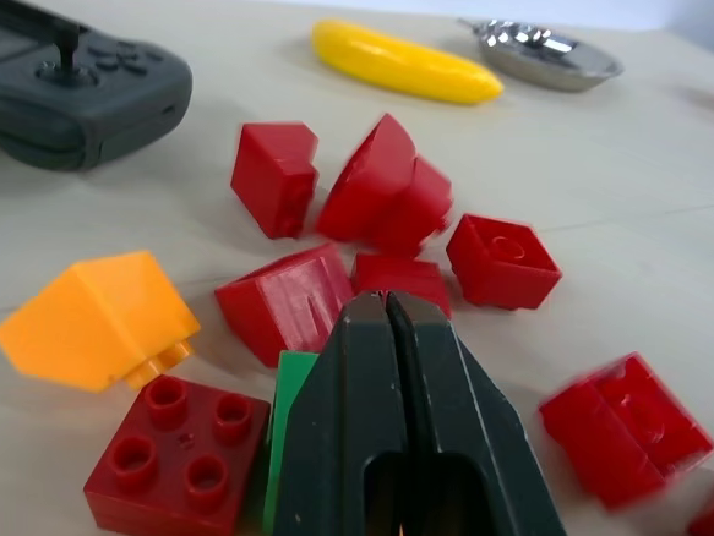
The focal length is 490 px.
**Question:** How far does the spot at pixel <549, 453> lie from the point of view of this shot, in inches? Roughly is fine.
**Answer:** 6 inches

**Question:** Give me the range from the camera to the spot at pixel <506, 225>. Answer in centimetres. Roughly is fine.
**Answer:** 19 centimetres

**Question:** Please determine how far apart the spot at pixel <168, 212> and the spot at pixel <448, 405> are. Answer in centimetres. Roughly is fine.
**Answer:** 16 centimetres

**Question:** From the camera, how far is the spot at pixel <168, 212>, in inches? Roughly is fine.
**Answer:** 8 inches

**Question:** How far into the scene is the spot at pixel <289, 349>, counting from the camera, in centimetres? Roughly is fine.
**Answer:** 14 centimetres

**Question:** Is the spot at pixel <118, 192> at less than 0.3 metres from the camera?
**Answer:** yes

